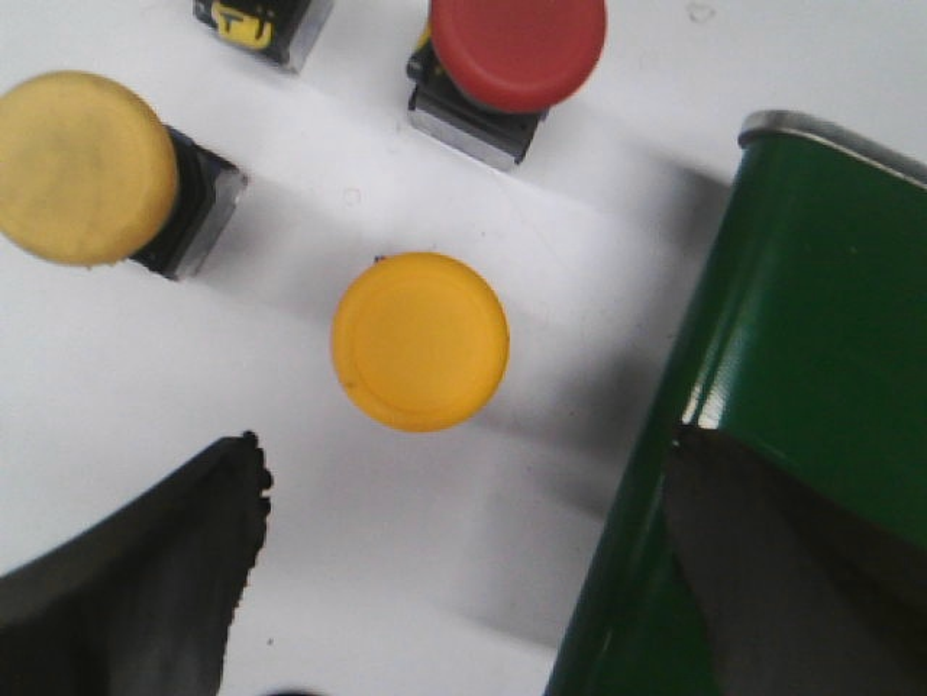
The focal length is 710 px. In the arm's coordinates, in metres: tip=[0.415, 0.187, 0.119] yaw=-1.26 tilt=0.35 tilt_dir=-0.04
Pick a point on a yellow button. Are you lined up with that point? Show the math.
Yellow button: at (420, 332)
Going straight down, the gripper lands at: (410, 409)
Gap right in the picture ≈ -0.005 m
Gap up in the picture ≈ 0.028 m
Picture right, in the arm's axes = (cos(yaw), sin(yaw)) = (cos(-1.26), sin(-1.26)) = (0.306, -0.952)
Picture up, in the arm's axes = (-sin(yaw), cos(yaw)) = (0.952, 0.306)
Move = gap right · picture right + gap up · picture up = -0.005 · (0.306, -0.952) + 0.028 · (0.952, 0.306) = (0.025, 0.013) m
Target = tip + move = (0.415, 0.187) + (0.025, 0.013) = (0.440, 0.200) m
Length of the move = √(0.025² + 0.013²) = 0.028 m
Lined up (within 0.02 m)? 0.028 ≥ 0.02, so no
